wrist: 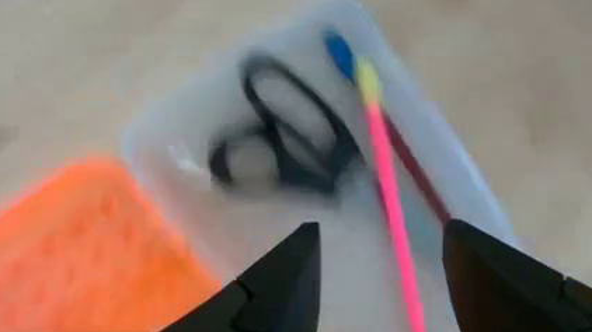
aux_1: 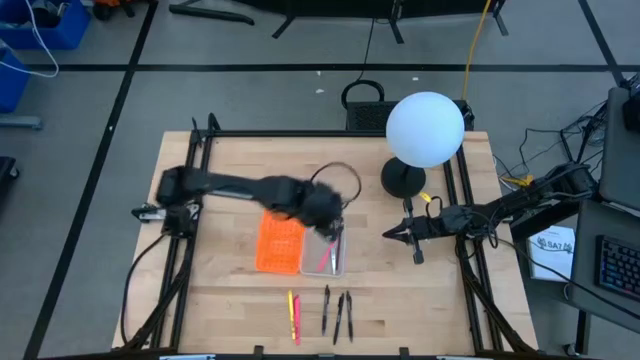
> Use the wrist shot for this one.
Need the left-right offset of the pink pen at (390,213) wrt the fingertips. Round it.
Right by 2 cm
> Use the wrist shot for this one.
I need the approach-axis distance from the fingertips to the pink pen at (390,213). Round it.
13 cm
